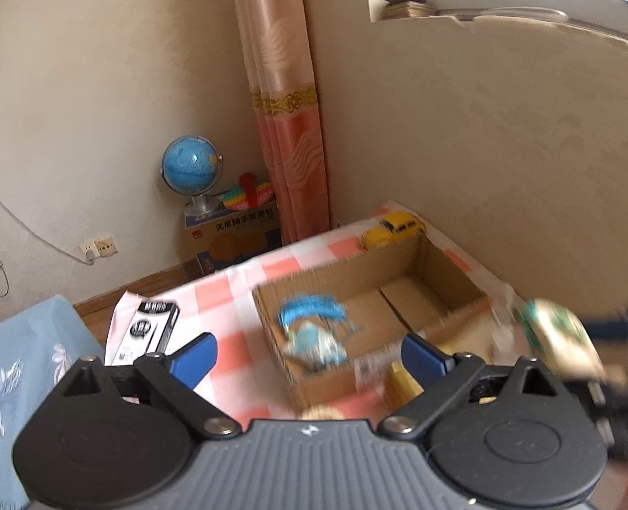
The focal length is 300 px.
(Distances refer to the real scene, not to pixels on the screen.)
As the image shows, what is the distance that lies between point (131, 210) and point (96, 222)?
17.2 centimetres

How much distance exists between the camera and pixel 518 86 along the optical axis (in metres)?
0.259

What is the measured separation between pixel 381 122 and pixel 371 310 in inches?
15.36

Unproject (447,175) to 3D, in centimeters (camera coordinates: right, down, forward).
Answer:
(21.6, -13.0, 44.8)

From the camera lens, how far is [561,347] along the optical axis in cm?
12.6

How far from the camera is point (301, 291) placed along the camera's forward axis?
367 mm

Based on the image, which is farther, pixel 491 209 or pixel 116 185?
pixel 116 185

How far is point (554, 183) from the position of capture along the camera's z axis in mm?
266

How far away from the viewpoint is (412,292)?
39.3 centimetres

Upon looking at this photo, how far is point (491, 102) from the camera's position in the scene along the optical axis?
31.0 centimetres

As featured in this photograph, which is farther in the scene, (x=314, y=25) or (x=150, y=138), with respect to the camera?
(x=150, y=138)

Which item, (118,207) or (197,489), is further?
(118,207)

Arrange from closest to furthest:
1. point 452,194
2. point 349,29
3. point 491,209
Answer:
point 491,209
point 452,194
point 349,29

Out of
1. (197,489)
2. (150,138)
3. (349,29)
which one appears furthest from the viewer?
(150,138)

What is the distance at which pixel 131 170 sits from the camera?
3.285ft

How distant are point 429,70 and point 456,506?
1.662ft

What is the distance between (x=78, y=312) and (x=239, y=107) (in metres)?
1.234

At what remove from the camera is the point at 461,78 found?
1.104ft

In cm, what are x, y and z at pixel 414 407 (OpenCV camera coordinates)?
(2.5, 3.7, 6.4)

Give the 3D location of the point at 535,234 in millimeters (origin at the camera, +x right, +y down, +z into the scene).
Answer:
(286, -29, 316)

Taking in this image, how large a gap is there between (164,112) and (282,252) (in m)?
0.856

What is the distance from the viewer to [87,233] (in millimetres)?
1030

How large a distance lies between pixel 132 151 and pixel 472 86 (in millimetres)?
1121
